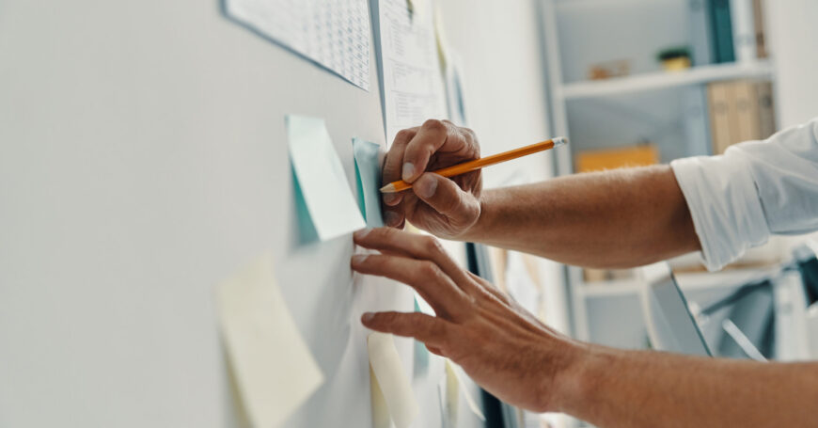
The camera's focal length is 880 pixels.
Roughly how long would you say the orange pencil at (482, 163) is? Use centimeters. A rough figure will do.

17 cm end to end.

